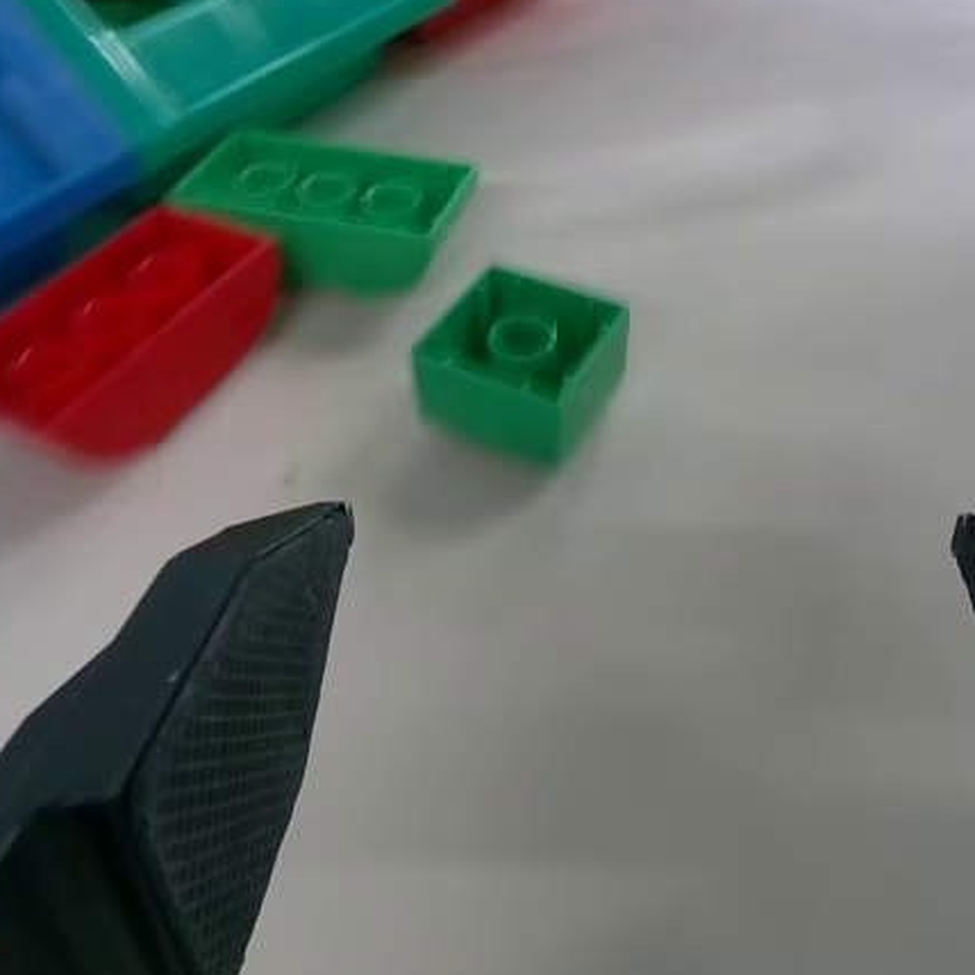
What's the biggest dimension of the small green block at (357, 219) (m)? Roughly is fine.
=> 0.06
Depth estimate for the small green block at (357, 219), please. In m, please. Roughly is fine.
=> 0.19
